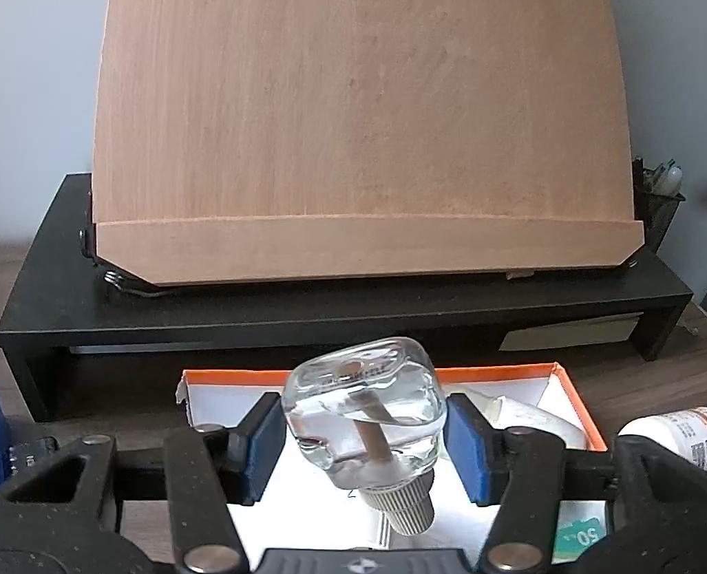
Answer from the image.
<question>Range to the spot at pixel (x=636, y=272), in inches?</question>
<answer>14 in</answer>
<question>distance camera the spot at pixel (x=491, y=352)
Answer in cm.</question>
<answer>36 cm</answer>
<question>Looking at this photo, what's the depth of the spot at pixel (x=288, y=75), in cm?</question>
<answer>28 cm</answer>
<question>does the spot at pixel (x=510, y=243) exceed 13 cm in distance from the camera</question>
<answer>yes</answer>
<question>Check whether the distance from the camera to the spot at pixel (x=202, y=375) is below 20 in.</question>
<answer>yes</answer>
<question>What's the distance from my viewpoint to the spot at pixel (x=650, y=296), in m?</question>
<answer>0.33 m</answer>
